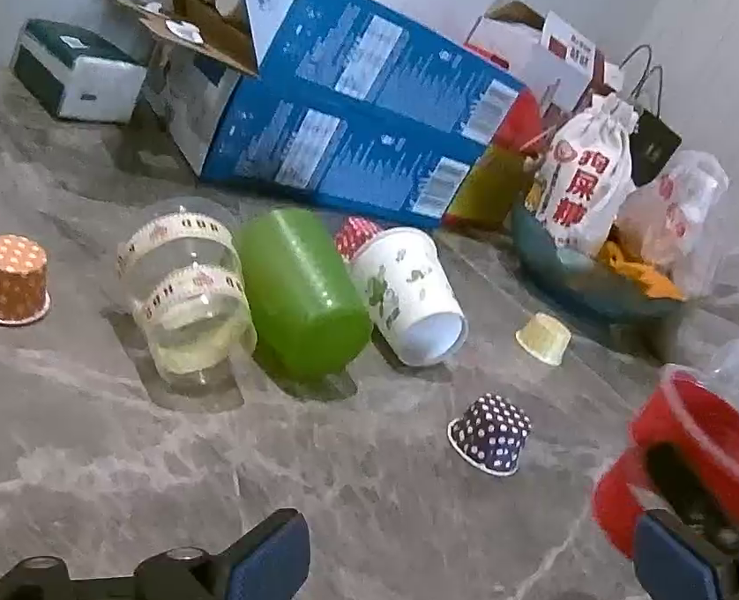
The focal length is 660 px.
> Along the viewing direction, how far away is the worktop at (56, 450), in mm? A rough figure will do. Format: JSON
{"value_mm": 239}
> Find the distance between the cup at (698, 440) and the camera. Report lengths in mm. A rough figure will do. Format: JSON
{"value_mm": 214}
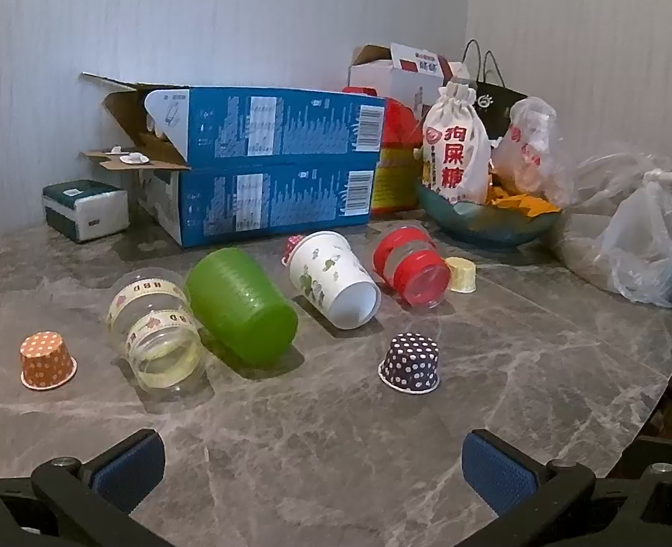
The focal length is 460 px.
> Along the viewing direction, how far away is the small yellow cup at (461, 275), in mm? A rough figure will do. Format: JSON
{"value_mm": 506}
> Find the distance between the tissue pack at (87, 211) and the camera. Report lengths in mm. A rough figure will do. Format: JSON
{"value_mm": 544}
